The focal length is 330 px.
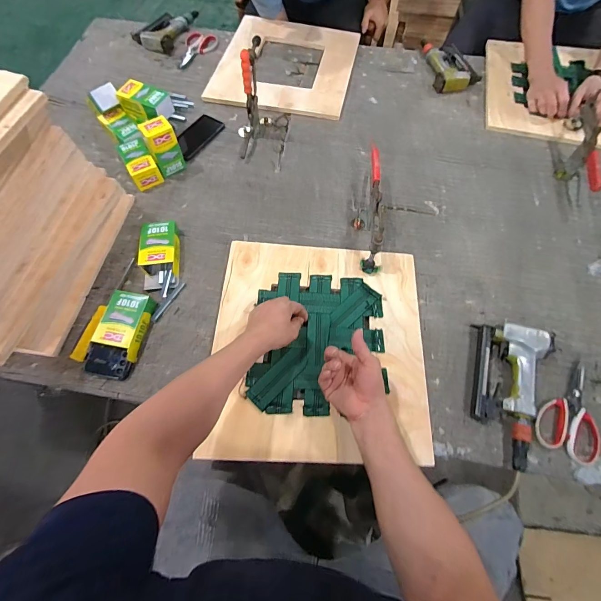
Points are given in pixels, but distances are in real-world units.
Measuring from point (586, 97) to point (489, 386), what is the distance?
31.85 inches

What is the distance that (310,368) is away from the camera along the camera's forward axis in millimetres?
616

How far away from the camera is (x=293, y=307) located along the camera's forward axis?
0.617 metres

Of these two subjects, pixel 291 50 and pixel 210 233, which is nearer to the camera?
pixel 210 233

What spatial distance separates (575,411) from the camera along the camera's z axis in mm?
589

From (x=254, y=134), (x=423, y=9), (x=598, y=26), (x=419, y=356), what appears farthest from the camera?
(x=423, y=9)

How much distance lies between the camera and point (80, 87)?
1011 mm

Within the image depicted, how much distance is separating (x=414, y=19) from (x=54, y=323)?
6.854ft

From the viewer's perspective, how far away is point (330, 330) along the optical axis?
0.651 meters

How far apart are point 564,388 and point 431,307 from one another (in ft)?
0.905

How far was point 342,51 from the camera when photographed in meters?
1.055

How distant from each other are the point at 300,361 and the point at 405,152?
24.33 inches

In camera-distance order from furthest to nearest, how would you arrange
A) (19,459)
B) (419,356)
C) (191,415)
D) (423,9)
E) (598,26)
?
(423,9), (598,26), (19,459), (419,356), (191,415)

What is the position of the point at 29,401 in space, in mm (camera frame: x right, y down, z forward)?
(-926, 344, 1133)

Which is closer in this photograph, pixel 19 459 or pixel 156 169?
pixel 156 169

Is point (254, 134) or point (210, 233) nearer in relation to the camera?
point (210, 233)

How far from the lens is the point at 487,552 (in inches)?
20.00

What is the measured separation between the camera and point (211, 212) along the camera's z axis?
31.65 inches

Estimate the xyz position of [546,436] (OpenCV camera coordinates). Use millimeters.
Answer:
(429, 237, 578)

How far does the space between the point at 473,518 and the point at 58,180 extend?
0.956 meters

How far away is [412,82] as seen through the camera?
998 mm

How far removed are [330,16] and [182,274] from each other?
1074 mm

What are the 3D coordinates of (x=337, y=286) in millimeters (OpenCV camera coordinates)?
(77, -29, 697)
